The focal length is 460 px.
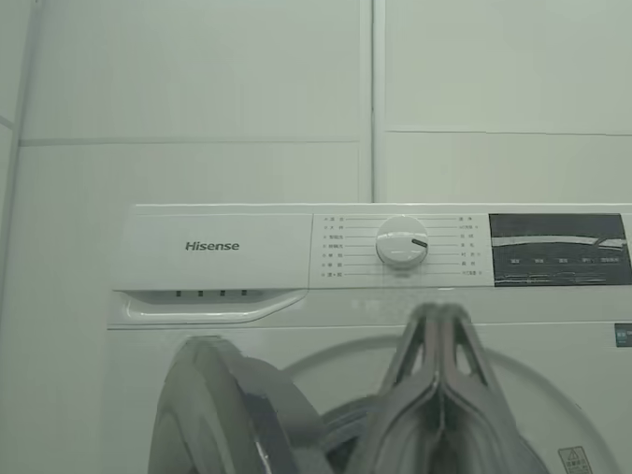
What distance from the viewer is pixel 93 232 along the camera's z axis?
1207 mm

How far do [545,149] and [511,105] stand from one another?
5.20 inches

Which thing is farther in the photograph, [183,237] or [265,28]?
[265,28]

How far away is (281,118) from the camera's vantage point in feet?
3.67

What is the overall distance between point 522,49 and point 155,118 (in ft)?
2.88

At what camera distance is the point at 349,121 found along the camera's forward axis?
3.575 feet

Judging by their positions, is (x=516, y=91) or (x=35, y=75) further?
(x=35, y=75)

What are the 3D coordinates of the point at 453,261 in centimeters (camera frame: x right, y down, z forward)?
(15.1, 2.7, 49.3)

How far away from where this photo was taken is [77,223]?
1.22 m

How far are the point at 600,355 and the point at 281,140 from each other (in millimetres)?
861

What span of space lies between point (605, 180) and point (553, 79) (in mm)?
275

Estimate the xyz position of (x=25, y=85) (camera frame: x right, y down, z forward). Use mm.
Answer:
(-678, -359, 1273)

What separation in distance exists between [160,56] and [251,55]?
21.6 centimetres

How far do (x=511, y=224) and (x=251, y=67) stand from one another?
2.775 feet

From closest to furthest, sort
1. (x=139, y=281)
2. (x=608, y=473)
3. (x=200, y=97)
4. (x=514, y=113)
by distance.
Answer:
1. (x=608, y=473)
2. (x=139, y=281)
3. (x=514, y=113)
4. (x=200, y=97)

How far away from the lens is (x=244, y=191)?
115.0cm

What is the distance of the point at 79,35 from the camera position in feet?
4.13

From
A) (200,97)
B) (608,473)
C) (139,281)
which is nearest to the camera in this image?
(608,473)

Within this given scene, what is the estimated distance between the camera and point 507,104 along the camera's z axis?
1.03 metres

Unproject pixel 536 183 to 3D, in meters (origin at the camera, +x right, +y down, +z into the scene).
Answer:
(0.512, -0.129, 1.006)

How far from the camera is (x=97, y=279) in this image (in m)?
1.19

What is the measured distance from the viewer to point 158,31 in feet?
3.99

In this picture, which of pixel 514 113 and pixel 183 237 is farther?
pixel 514 113
